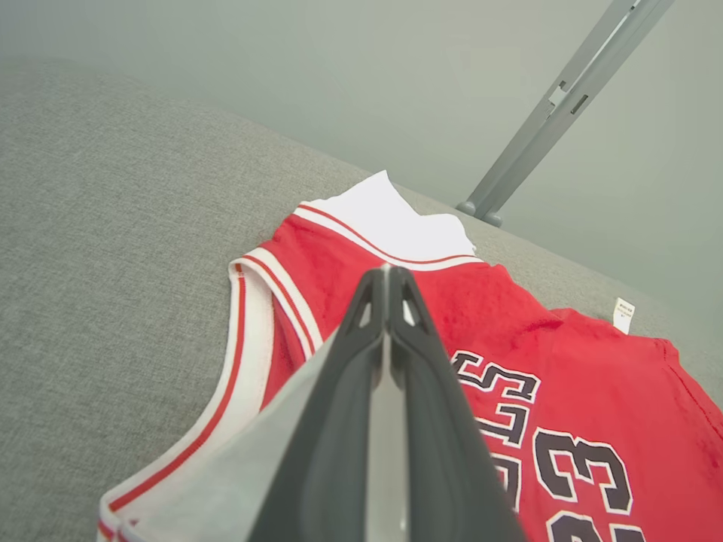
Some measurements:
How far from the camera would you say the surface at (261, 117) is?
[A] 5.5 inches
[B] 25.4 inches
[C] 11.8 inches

B

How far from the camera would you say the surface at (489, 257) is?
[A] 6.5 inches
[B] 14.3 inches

B

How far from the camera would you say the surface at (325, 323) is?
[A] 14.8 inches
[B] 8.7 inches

B

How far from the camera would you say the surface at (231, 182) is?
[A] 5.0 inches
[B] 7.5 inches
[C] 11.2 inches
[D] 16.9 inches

C

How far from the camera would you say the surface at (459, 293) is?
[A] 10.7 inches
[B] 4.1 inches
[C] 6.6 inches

A

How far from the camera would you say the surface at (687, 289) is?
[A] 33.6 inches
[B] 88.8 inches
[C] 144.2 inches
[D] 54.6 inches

A

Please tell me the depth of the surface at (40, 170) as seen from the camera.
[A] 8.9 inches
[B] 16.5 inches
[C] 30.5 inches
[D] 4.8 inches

A

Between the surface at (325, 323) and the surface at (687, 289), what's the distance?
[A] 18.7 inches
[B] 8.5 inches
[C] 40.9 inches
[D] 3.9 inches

C

